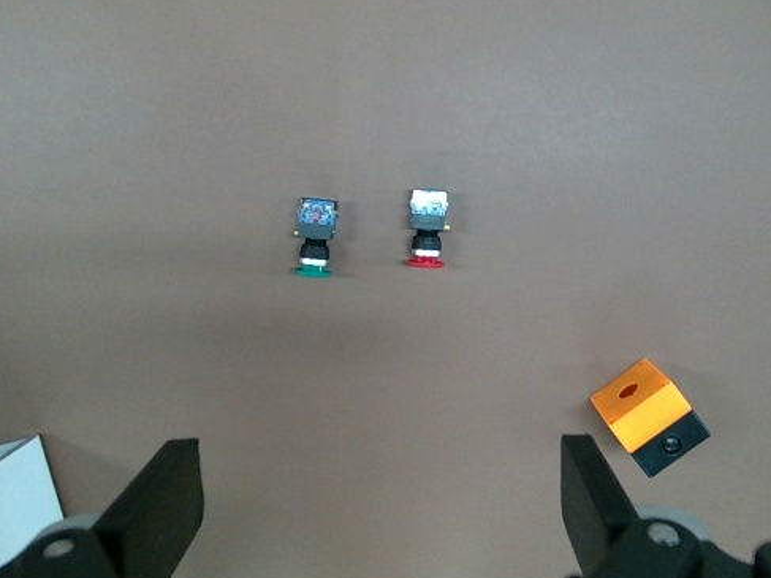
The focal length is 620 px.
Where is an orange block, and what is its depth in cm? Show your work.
Pixel: (641, 403)
Edges: (610, 426), (670, 382)
Size in the image = √((670 - 610)² + (426 - 382)²) = 74 px
True size ≈ 6.8 cm
Distance = focal length × true size / size in the image = 620 × 6.8 / 74 = 57.0 cm
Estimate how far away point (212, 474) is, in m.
0.66
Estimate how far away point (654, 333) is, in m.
0.63
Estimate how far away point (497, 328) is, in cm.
63.5
